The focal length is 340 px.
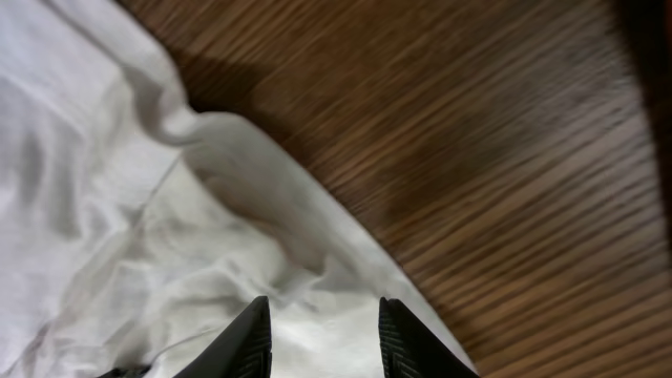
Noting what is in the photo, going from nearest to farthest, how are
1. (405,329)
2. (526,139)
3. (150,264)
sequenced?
1. (405,329)
2. (526,139)
3. (150,264)

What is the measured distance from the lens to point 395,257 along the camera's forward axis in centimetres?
11.0

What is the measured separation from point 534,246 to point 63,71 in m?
0.147

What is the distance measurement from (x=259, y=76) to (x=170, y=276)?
74mm

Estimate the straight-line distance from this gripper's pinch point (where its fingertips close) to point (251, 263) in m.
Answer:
0.032

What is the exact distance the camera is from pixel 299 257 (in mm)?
112

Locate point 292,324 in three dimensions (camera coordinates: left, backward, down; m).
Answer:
(0.014, -0.120, 0.048)

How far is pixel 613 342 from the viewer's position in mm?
117

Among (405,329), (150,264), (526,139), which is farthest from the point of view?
(150,264)

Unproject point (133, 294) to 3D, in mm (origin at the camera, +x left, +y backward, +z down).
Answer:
(70, -119, 37)

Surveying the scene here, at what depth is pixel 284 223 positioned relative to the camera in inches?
4.29

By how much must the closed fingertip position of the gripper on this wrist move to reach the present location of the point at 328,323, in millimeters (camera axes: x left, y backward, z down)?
(1, -24, 13)

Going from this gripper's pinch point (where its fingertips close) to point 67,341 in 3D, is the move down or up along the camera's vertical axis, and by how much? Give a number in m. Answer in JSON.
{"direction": "down", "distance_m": 0.024}

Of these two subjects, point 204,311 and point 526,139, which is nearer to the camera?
point 526,139

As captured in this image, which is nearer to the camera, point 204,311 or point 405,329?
point 405,329

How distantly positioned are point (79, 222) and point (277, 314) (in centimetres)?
7.2

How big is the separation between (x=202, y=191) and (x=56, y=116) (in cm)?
4.7

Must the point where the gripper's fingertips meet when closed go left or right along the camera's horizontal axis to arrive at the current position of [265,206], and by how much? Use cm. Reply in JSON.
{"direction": "left", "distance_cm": 2.1}

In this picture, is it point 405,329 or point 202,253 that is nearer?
point 405,329

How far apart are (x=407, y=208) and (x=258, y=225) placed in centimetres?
4.7

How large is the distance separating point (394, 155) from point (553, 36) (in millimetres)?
48

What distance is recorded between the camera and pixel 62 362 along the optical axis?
0.132m

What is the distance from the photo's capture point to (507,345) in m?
0.121

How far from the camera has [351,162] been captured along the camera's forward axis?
9.9 cm

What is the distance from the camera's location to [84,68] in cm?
9.4

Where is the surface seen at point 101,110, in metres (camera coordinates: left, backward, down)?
(0.067, -0.097, -0.022)

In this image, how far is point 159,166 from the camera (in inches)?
4.01
